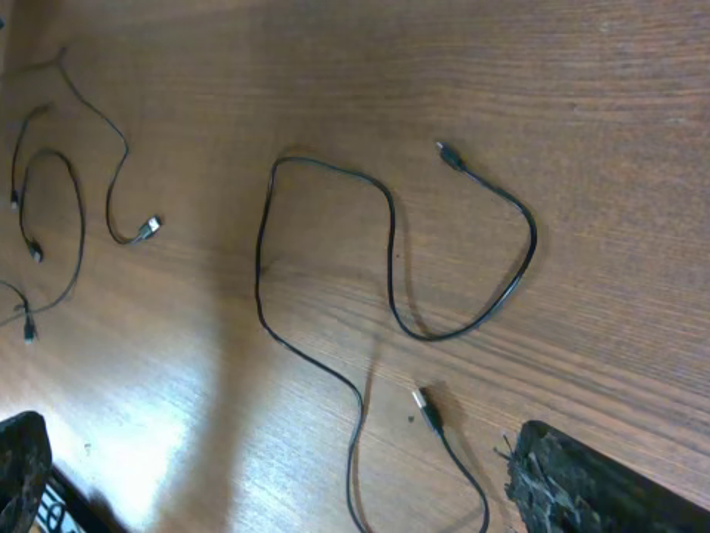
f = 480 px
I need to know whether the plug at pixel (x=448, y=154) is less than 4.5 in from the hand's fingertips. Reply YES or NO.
NO
